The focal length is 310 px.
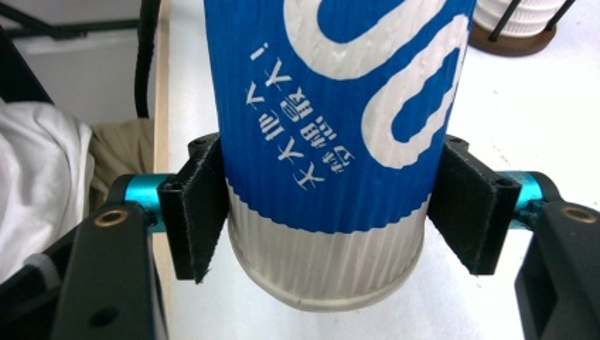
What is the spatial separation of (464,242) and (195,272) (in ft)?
0.248

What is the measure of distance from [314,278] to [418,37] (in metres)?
0.064

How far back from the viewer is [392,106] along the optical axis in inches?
2.56

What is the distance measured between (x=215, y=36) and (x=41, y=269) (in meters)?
0.064

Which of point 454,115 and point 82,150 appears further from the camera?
point 82,150

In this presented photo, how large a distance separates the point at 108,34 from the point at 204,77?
4.549 ft

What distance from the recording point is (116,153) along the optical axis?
1.114 ft

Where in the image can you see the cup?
[333, 126]

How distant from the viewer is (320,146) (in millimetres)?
69

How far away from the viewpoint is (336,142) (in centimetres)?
6.8

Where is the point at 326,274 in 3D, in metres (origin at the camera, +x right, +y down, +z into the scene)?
(0.007, 0.029, 0.084)

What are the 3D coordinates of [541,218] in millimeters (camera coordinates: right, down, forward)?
(55, 11, 70)

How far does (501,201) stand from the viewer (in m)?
0.075

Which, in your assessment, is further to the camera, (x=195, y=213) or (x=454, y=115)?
(x=454, y=115)

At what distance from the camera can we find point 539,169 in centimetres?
23.9

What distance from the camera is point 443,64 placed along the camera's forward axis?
0.065 m

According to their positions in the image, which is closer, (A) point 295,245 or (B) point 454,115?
(A) point 295,245

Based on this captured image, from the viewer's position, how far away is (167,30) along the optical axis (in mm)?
329
